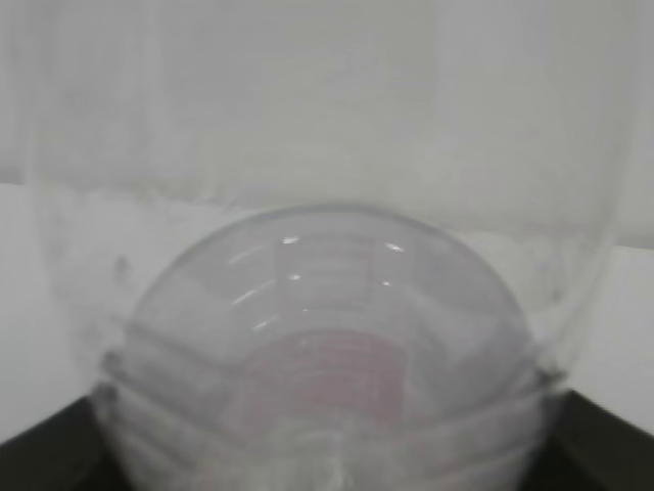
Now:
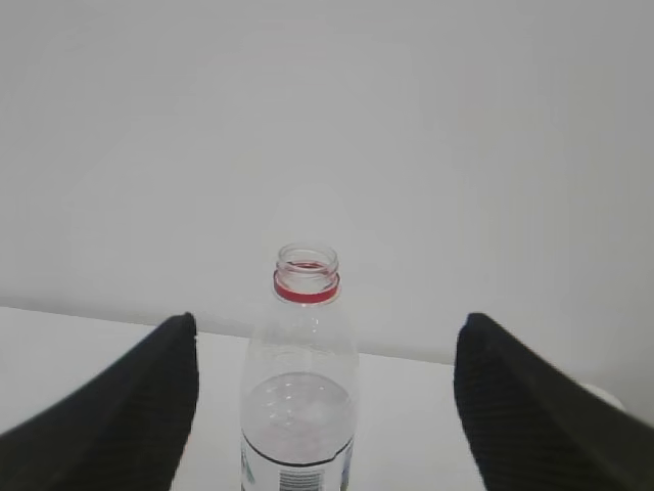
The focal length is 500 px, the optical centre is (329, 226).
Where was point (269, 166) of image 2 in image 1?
out of view
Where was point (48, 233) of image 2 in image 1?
out of view
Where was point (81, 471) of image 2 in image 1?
on the gripper
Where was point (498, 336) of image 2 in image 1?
on the gripper
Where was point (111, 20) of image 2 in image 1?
out of view
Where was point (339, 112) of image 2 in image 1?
out of view
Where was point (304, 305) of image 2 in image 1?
out of view
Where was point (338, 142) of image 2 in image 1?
out of view
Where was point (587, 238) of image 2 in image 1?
out of view
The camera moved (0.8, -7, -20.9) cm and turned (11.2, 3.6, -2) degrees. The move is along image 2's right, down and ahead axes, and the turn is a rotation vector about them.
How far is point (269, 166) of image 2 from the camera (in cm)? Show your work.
Match in image 1: out of view, so can't triangulate
Depth ≈ 46.0 cm
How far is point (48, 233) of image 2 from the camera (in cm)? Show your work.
Match in image 1: out of view, so can't triangulate
Depth ≈ 52.4 cm
